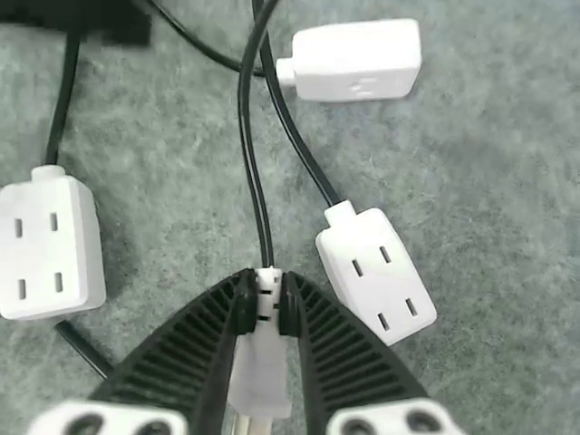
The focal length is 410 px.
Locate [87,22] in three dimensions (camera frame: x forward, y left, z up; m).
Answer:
(0.185, 0.089, 0.085)

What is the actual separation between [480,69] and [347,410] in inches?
6.92

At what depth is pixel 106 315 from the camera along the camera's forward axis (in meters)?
0.167

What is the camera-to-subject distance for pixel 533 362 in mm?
173

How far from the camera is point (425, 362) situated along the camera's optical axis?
17.0 centimetres

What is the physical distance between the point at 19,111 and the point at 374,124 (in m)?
0.155

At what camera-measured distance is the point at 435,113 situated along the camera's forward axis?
189 mm

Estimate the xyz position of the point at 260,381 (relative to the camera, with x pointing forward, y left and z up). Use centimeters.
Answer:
(12.4, 0.8, -5.1)

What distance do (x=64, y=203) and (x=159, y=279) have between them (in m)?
0.046

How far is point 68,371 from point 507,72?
0.231 m

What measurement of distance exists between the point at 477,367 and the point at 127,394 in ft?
0.479

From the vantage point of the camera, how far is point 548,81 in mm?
195

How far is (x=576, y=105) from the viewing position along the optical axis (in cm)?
19.4

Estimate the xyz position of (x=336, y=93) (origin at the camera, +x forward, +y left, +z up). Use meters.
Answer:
(0.176, -0.022, 0.051)

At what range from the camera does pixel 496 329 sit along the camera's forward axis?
0.174 m

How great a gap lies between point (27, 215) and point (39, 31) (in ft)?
0.285

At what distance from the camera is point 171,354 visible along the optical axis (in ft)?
0.299

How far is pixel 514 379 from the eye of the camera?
0.562 ft
